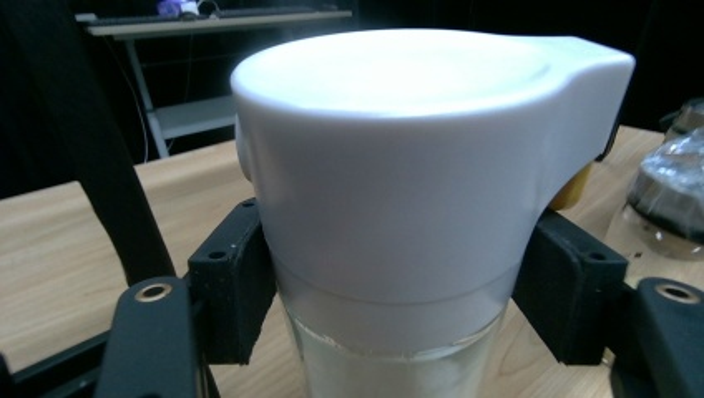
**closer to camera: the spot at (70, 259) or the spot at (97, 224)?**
spot at (70, 259)

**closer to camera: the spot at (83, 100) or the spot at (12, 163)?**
spot at (83, 100)

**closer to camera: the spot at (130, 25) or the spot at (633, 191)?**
spot at (633, 191)

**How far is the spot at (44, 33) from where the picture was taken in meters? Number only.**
0.087

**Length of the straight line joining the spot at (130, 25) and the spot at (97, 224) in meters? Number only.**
1.252

